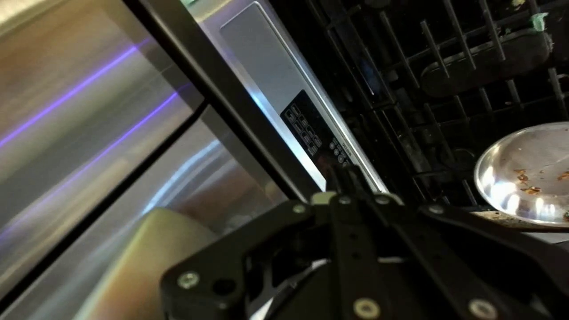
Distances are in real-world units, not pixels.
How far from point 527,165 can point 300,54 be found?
0.523 m

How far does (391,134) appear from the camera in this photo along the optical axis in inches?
31.55

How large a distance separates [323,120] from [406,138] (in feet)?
0.839

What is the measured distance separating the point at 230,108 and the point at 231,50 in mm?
402

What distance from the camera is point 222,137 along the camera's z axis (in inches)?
7.42

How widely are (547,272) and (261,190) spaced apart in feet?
0.464

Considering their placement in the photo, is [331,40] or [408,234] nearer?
[408,234]

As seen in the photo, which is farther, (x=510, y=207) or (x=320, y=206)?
(x=510, y=207)

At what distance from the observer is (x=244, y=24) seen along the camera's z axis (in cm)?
56.4

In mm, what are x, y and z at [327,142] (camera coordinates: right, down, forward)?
(84, -38, 665)

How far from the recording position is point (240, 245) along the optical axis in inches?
3.89

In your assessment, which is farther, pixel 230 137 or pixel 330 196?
pixel 230 137

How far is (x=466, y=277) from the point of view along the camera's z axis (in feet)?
0.257

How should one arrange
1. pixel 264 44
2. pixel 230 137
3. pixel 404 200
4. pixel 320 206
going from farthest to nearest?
pixel 404 200 → pixel 264 44 → pixel 230 137 → pixel 320 206

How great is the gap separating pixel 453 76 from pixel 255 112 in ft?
1.878

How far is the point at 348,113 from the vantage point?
76.5 cm

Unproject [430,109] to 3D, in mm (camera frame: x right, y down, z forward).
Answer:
(312, -113, 710)

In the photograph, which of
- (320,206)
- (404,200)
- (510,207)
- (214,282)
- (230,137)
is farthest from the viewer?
(404,200)

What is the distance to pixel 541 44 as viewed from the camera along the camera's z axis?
1.754ft

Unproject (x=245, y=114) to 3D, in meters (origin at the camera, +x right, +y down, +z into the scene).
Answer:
(-0.024, -0.027, 0.191)

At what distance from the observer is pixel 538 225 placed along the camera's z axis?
68.6 cm

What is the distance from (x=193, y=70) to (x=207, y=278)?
12.0cm

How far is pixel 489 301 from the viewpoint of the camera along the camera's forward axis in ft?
0.233
